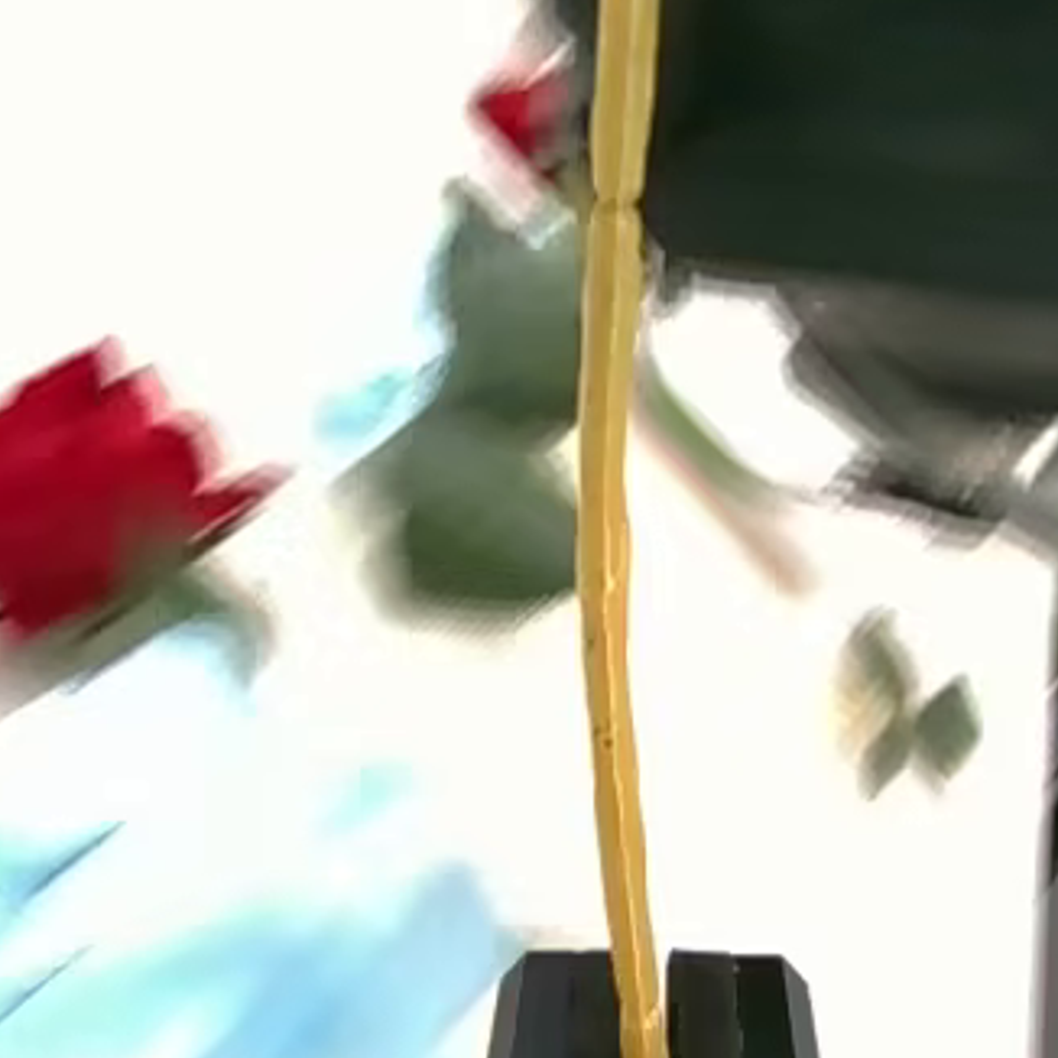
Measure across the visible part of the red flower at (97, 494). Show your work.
Actual size ≈ 5.3 cm
Edge pixels: (20, 390), (144, 557)
Apparent size = √((144 - 20)² + (557 - 390)²) = 208 px
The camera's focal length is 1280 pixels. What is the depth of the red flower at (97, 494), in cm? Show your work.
Depth = focal length · actual size / apparent size = 1280 · 5.3 / 208 = 32.6 cm
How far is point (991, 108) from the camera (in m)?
0.143
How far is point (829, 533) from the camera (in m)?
0.703
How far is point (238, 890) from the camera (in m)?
0.218
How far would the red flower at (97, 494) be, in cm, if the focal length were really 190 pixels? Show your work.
Depth = focal length · actual size / apparent size = 190 · 5.3 / 208 = 4.8 cm
